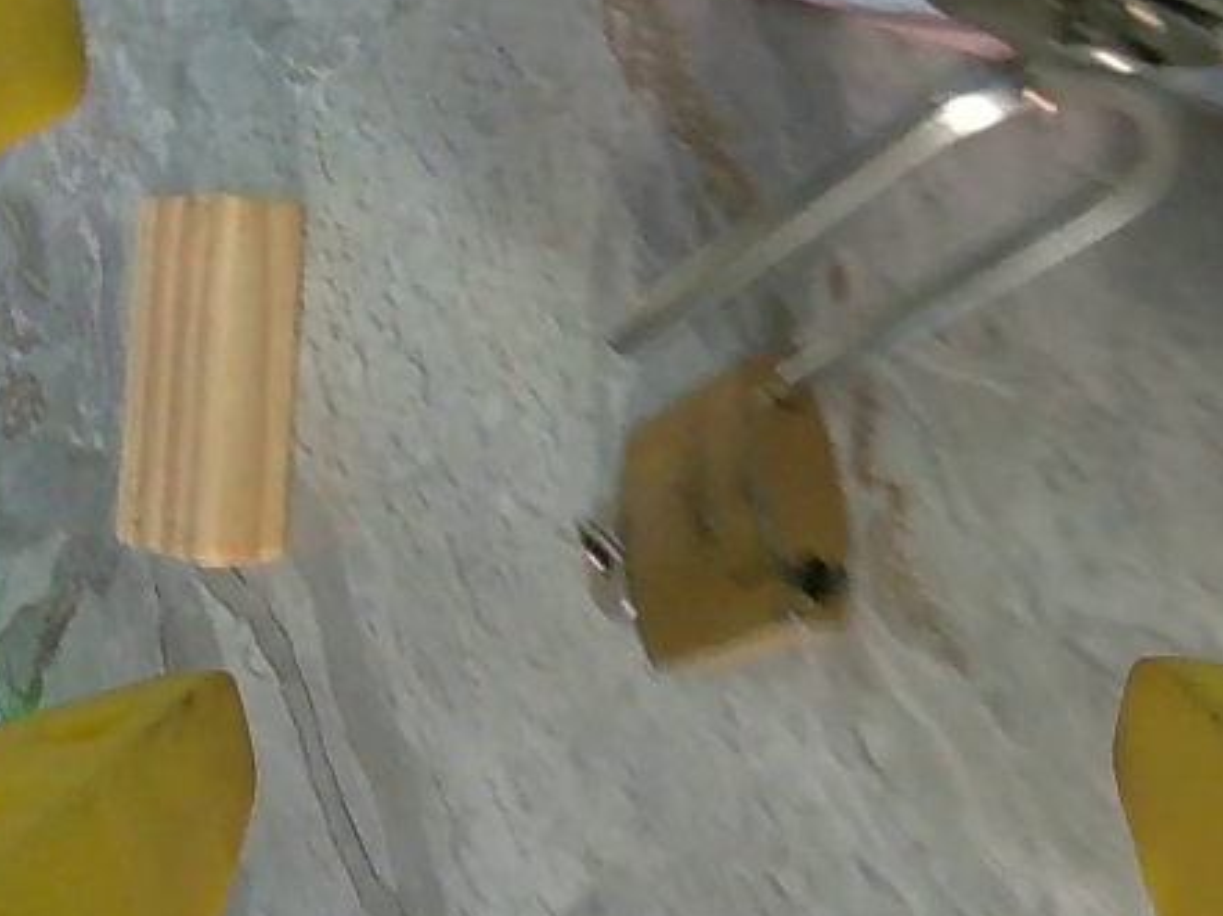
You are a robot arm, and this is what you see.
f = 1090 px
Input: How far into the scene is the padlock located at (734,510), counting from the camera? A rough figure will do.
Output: Approx. 115 mm
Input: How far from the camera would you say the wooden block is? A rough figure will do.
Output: Approx. 175 mm
